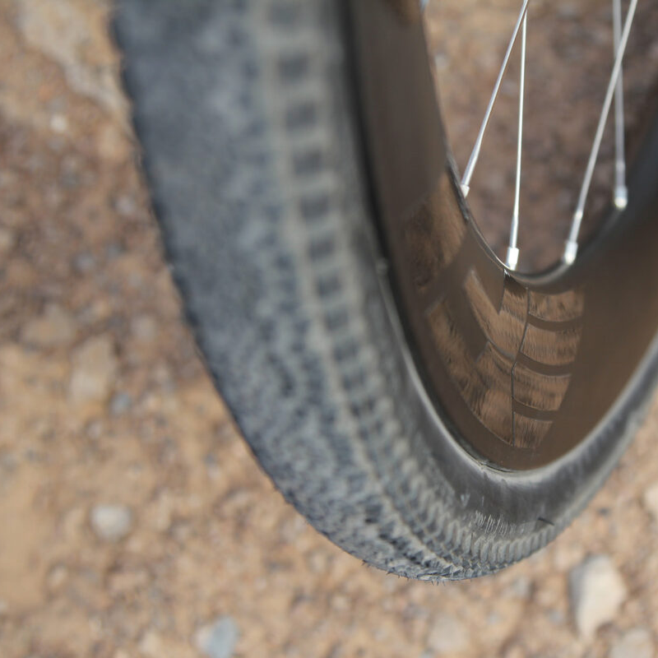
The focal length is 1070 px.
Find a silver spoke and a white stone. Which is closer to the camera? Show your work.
Silver spoke: at (521, 132), depth ≈ 33.2 cm
White stone: at (595, 594), depth ≈ 41.0 cm
Depths: 33.2 < 41.0
Closer to the camera: silver spoke
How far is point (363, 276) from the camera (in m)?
0.231
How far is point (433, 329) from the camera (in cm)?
25.4
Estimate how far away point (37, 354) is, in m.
0.424
